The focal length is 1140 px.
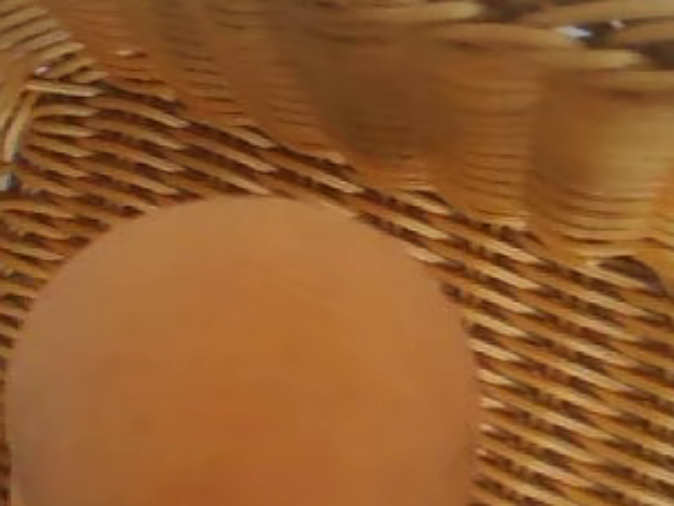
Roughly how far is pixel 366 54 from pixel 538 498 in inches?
4.01

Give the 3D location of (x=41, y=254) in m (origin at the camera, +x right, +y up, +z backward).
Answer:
(-0.070, 0.000, -0.267)

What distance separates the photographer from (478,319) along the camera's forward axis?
244 millimetres

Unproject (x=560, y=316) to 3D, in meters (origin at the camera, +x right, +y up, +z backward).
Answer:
(0.047, -0.014, -0.242)

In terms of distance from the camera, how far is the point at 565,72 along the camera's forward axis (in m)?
0.178

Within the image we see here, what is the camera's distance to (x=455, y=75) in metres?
0.192

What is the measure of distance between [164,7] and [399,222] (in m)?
0.071

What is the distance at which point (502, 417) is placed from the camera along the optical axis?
0.798 feet

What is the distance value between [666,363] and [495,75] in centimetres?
8.3

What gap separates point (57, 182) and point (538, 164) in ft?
0.382

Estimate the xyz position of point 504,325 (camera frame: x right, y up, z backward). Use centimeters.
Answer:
(3.6, -1.6, -24.4)

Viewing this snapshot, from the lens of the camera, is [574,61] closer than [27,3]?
Yes

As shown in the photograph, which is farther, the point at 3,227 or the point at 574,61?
the point at 3,227

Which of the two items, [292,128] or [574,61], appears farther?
[292,128]

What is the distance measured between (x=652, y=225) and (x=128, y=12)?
10.9cm

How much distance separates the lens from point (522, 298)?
0.244 meters

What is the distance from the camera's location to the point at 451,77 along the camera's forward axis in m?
0.194

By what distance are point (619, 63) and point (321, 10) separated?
4.8 cm

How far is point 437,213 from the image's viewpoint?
0.249m

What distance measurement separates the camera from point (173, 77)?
25.1cm

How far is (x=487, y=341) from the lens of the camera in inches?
9.65
